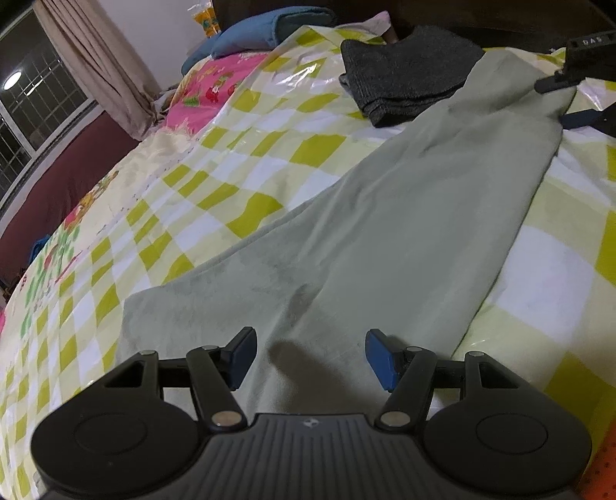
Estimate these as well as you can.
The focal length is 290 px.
distance from camera to the pants located at (385, 238) - 21 centimetres
depth to the spot at pixel (398, 327) - 17 centimetres
the spot at pixel (476, 377) distance to camera - 7 centimetres
the spot at pixel (107, 140) camera distance - 149 centimetres
distance the pants located at (385, 238) to the spot at pixel (73, 264) - 64 centimetres
camera range to the spot at pixel (465, 322) - 13 centimetres
